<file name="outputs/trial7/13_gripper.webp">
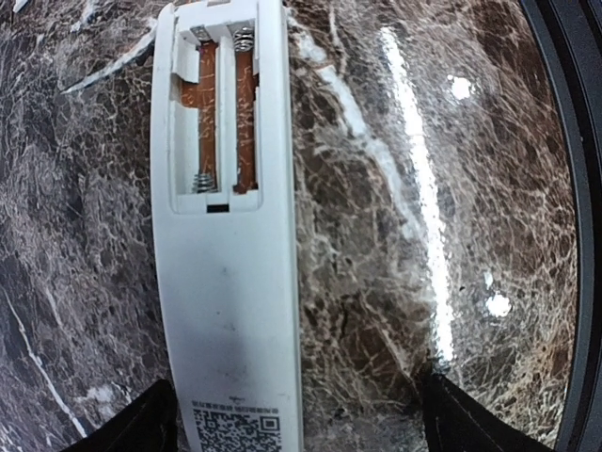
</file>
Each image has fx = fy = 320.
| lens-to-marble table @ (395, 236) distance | 9.2 cm |
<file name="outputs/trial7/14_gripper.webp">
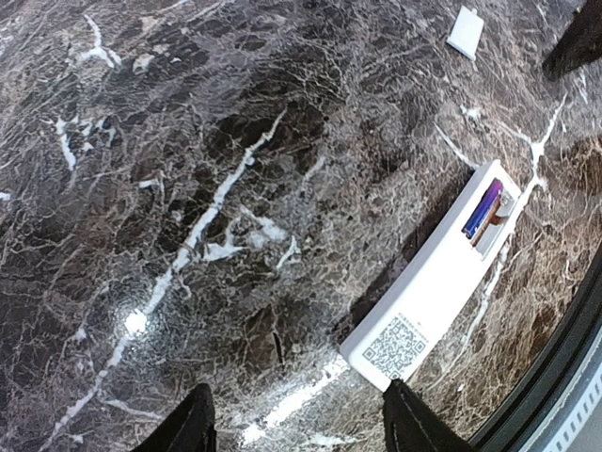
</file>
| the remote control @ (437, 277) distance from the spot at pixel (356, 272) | 4.3 cm |
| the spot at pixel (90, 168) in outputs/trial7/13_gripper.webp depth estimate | 9.9 cm |
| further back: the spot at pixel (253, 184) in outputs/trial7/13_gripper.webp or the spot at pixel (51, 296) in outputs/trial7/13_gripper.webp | The spot at pixel (51, 296) in outputs/trial7/13_gripper.webp |
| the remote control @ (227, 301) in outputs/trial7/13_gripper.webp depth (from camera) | 7.6 cm |
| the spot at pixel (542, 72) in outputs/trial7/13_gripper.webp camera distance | 8.2 cm |
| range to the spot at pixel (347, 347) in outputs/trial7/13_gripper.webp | 9.6 cm |
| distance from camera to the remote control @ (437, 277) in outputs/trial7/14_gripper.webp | 15.3 cm |
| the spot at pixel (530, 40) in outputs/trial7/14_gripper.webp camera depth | 21.8 cm |
